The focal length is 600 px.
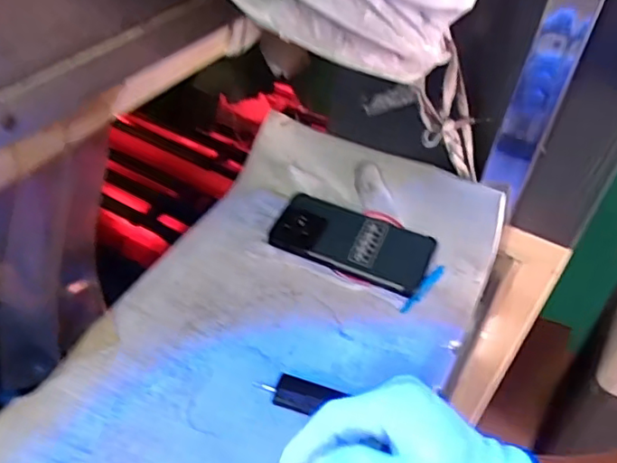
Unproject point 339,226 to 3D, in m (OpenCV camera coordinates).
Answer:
(0.033, -0.005, 0.644)

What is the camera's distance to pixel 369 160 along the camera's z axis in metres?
0.67

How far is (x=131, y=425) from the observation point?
474 millimetres

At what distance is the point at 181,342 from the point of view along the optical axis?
1.755ft

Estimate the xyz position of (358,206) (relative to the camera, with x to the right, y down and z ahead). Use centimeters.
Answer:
(5.6, -2.8, 67.0)

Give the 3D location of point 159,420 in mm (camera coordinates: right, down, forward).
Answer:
(-121, 153, 481)

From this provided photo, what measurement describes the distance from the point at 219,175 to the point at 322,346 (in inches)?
12.83

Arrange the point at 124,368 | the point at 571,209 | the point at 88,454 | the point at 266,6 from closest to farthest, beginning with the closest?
the point at 266,6 < the point at 88,454 < the point at 124,368 < the point at 571,209

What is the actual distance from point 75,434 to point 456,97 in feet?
1.38

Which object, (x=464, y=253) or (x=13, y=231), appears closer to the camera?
(x=13, y=231)

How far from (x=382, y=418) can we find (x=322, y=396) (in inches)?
5.29

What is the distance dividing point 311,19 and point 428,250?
0.31 metres

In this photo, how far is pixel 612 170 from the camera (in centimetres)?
58.4

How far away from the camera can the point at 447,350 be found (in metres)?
0.57

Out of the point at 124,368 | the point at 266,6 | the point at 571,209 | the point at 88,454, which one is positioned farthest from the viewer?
the point at 571,209

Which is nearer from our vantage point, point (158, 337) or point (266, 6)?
point (266, 6)

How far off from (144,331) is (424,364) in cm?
25.7

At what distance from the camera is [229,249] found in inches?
23.94

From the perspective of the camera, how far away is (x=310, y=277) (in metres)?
0.61

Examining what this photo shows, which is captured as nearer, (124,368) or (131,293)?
(124,368)

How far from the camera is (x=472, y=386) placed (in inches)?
31.00

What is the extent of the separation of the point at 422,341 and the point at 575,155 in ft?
0.76

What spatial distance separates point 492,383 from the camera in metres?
0.78
